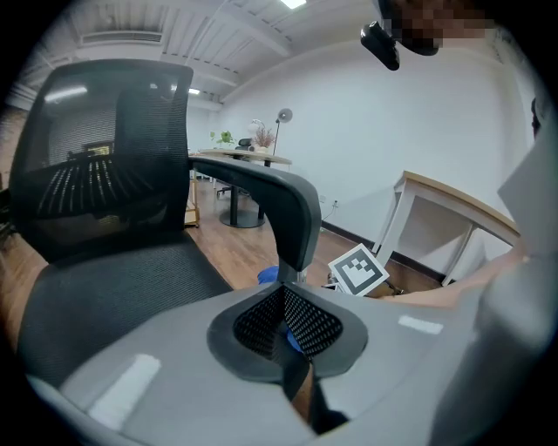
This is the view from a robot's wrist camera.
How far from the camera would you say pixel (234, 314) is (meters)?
0.068 m
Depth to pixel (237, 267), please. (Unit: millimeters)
826 mm
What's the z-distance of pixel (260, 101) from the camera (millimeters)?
2098 mm
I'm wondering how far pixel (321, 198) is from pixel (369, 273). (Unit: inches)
64.5 in
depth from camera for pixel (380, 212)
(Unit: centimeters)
122.9 cm
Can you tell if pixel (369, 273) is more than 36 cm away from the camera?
no
